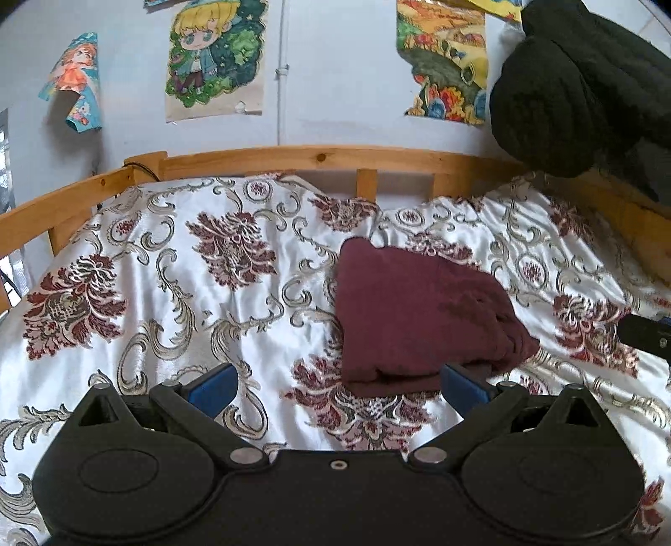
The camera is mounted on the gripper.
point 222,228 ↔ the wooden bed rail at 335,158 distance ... 32 centimeters.
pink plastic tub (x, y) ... Not in this picture.
